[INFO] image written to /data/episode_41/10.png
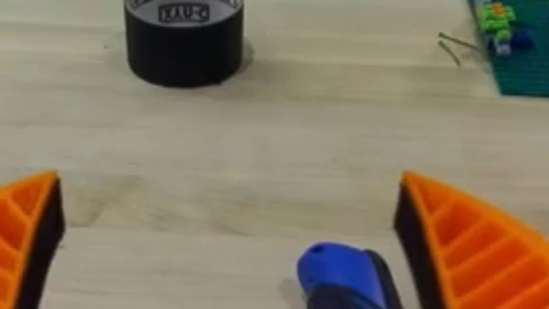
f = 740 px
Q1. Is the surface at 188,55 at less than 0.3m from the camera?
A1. no

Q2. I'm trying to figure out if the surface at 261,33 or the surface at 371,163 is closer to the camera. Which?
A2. surface at 371,163

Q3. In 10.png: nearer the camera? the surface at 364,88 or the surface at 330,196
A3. surface at 330,196

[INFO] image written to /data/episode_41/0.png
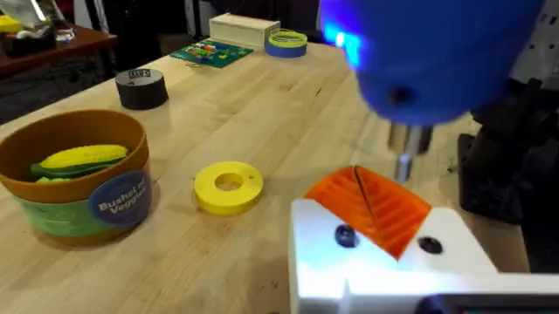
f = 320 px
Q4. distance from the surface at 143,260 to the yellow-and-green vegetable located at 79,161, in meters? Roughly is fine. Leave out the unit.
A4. 0.13

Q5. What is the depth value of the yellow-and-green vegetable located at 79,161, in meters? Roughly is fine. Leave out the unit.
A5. 0.34

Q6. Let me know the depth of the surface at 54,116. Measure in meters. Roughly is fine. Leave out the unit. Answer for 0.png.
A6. 0.36

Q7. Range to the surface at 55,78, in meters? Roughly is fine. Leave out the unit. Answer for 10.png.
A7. 0.51

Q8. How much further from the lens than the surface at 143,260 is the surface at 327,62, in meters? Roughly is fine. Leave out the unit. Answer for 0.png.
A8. 0.52

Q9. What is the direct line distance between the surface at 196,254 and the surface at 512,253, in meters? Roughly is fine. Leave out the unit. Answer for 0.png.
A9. 0.35

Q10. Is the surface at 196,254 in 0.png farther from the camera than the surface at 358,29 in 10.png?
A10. no

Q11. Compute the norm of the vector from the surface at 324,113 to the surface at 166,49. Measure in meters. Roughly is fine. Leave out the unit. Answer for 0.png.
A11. 1.81

